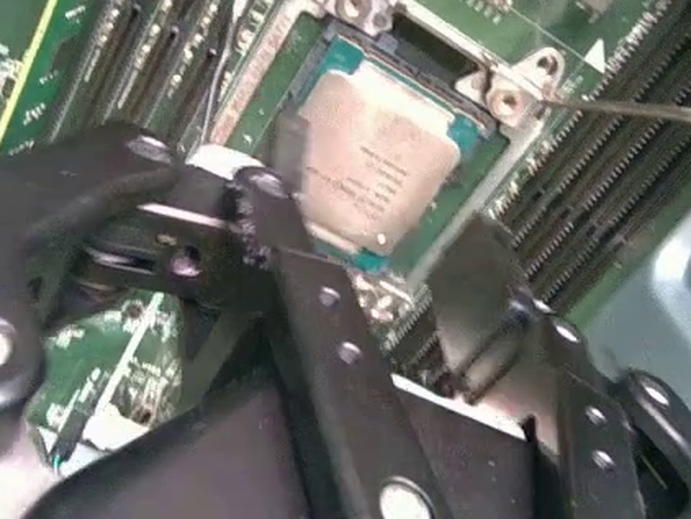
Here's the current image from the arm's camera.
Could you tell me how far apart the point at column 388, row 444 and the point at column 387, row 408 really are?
0.5 cm
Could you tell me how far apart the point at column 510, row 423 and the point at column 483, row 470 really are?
1.3 cm
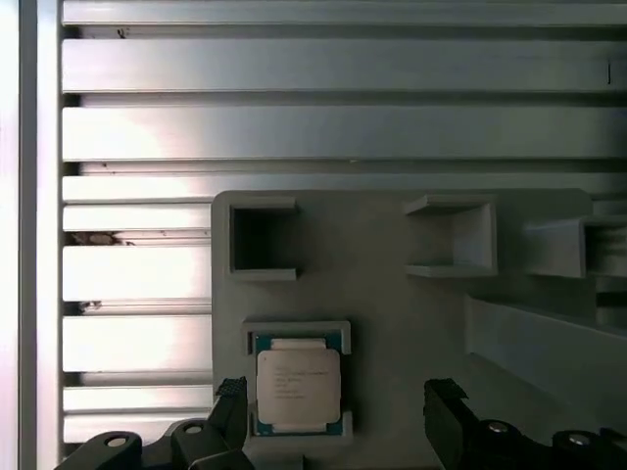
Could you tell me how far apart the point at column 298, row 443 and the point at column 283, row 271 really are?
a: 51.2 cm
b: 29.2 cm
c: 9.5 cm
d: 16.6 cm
c
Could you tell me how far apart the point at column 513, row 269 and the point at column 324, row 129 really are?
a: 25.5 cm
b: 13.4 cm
b
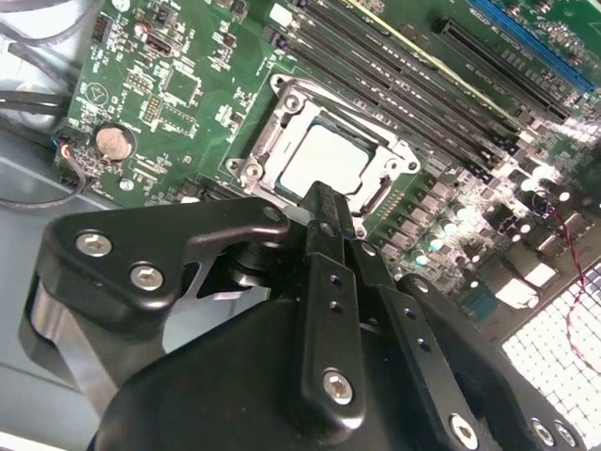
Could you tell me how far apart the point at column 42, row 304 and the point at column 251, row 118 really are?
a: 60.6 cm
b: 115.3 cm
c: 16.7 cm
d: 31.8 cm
c
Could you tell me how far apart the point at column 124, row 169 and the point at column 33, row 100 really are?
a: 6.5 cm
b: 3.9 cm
a
